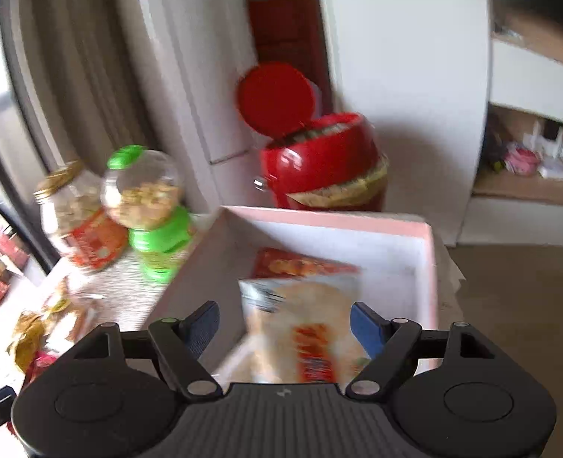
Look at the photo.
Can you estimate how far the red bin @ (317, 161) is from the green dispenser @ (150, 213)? 0.309 metres
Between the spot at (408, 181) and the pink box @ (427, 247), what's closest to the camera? the pink box @ (427, 247)
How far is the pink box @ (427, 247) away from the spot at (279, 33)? 0.958 metres
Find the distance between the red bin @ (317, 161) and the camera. 0.472 metres
